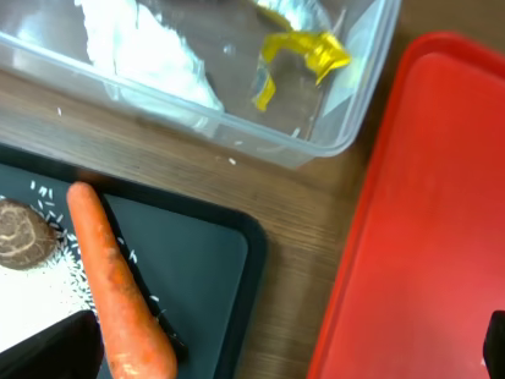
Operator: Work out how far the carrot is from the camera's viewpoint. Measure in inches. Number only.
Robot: 9.6
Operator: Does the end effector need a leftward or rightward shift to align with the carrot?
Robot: left
